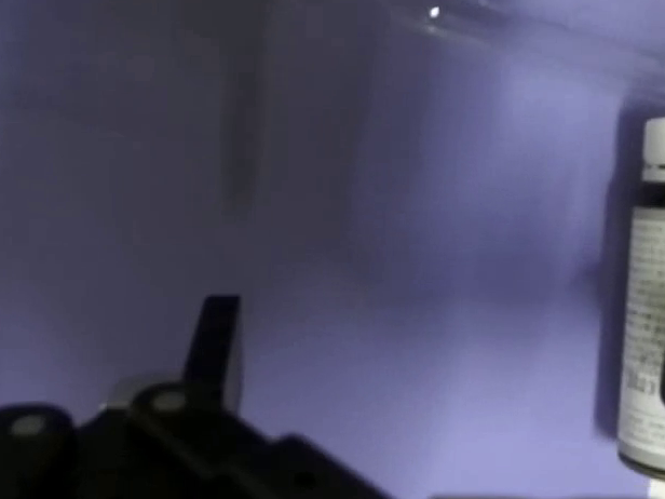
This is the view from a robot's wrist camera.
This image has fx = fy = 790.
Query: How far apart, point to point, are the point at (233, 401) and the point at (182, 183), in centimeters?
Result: 6.3 centimeters.
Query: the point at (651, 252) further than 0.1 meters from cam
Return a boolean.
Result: True
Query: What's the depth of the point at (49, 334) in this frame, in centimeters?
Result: 18.5 centimeters.
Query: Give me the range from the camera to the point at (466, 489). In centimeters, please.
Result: 19.4 centimeters.
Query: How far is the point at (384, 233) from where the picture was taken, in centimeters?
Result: 18.7 centimeters.
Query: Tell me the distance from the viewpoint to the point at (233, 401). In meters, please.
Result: 0.139 meters.
